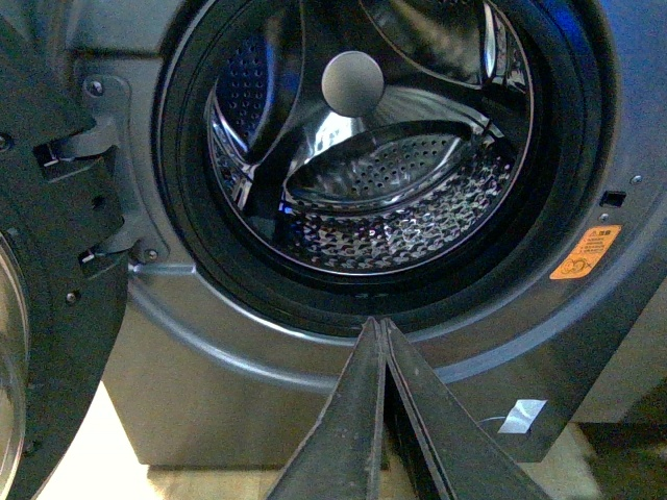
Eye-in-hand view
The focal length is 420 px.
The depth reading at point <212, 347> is 18.2 inches.
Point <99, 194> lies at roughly 12.2 inches from the camera.
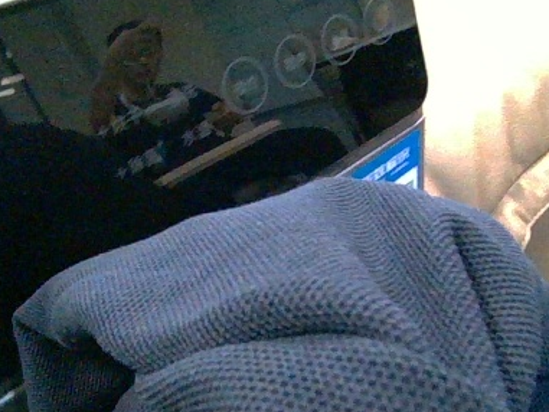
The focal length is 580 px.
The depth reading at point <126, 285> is 3.2 inches.
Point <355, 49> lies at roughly 9.6 inches from the camera.
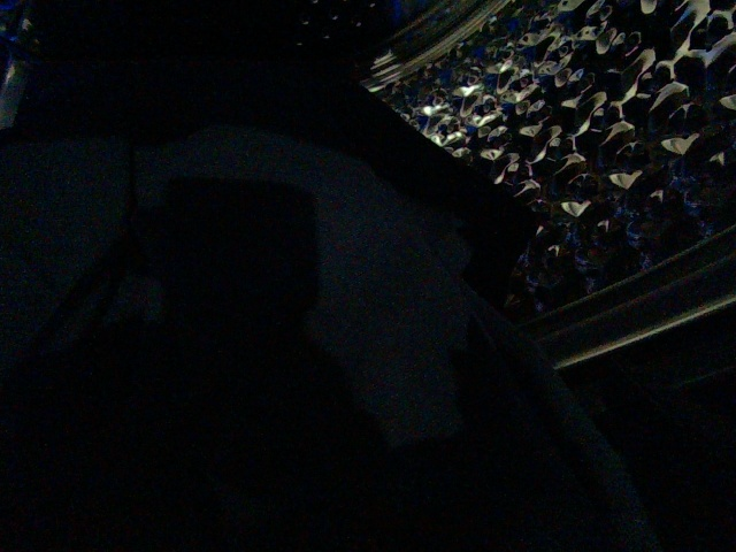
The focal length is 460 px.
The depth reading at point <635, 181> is 10.1 inches.
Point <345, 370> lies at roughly 5.1 inches from the camera.
